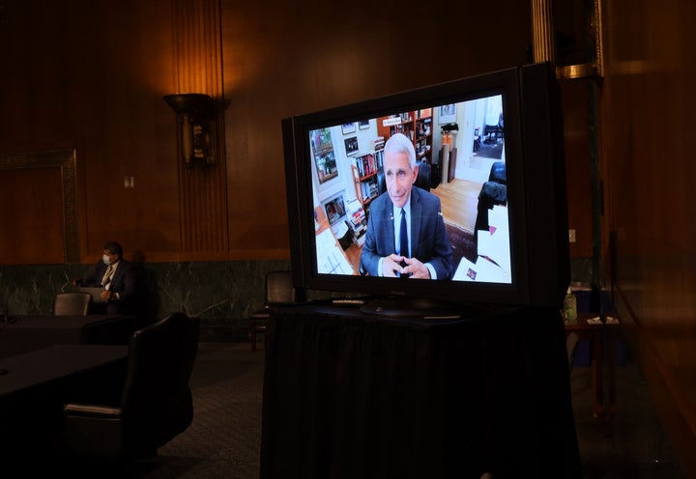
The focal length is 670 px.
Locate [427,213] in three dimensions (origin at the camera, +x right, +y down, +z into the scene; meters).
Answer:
(0.29, -0.09, 2.45)

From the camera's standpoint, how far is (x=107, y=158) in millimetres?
9219

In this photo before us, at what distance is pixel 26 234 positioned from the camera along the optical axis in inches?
380

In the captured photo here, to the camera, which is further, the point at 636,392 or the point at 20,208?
the point at 20,208

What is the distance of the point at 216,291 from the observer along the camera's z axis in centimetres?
873

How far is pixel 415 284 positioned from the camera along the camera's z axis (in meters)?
2.50

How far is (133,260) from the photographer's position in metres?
9.07

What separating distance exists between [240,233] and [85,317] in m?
2.60

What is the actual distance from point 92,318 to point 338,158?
4627 millimetres

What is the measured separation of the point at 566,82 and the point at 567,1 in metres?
0.99

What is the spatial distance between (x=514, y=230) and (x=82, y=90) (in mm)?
8495

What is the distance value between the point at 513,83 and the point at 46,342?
5.13m

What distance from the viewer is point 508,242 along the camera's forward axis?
2.23 metres

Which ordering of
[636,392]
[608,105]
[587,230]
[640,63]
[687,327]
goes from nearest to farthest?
[687,327] → [640,63] → [636,392] → [608,105] → [587,230]

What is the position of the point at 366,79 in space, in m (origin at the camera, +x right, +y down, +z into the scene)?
(0.23, -1.95, 8.23)

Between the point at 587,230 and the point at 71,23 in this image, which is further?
the point at 71,23

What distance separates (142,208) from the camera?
9.11 meters

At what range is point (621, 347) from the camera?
287cm

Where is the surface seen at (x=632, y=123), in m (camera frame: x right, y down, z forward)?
(0.88, -0.36, 2.08)

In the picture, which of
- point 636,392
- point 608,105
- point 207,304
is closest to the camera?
point 636,392

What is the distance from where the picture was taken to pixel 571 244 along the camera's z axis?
7.45 metres

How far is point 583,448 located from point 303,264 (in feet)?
7.71

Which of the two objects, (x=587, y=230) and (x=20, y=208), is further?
(x=20, y=208)
